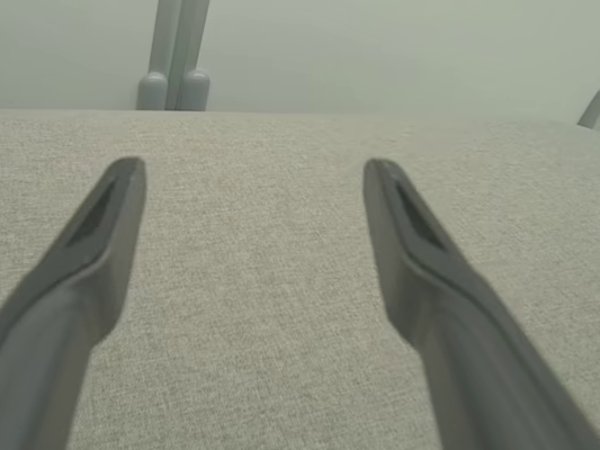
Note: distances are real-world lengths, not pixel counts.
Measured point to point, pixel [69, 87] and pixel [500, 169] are 49.4 cm apart.
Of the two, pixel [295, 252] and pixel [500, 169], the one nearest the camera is pixel [295, 252].
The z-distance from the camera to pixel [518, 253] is 35.2 cm.
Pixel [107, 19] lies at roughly 60.1 cm from the camera.
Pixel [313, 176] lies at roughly 35.3 cm from the camera.
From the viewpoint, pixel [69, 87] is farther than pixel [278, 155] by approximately 27.3 cm.
